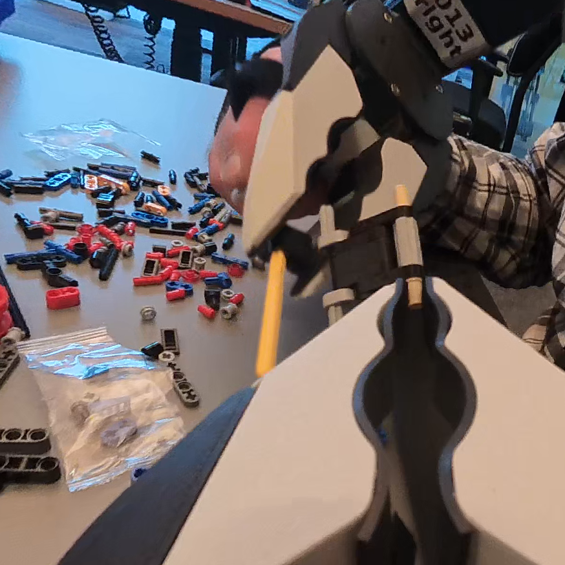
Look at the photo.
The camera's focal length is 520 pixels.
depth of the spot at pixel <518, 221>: 16in
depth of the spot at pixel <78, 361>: 11in
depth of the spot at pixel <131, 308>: 13in
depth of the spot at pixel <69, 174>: 17in
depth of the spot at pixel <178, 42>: 67in
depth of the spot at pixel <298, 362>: 4in
